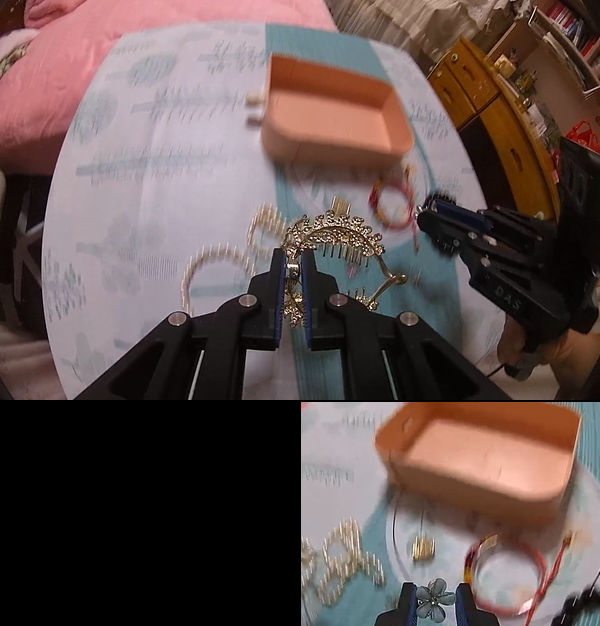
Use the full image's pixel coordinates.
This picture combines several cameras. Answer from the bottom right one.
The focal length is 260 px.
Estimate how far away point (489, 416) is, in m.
0.269
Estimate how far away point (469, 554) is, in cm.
19.2
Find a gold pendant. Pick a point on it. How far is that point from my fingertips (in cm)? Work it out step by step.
Where the fingertips would meet: pixel (435, 599), depth ≈ 12.9 cm
Gold pendant: pixel (423, 550), depth ≈ 19.7 cm
Forward = object depth − fingertip depth = 19.7 − 12.9 = 6.8 cm
Right of the fingertips ≈ -0.9 cm
Down from the fingertips ≈ -1.9 cm
Total distance = √(forward² + right² + down²) = √(6.8² + (-0.9)² + (-1.9)²) = 7.1 cm
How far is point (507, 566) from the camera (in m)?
0.185
